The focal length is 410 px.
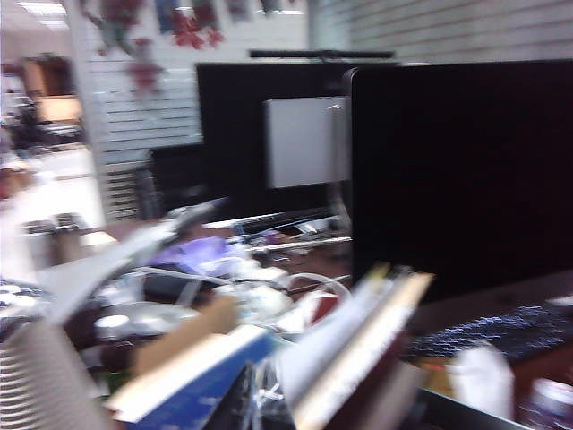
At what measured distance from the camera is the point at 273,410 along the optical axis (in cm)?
8.0

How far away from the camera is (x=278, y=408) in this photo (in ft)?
0.27
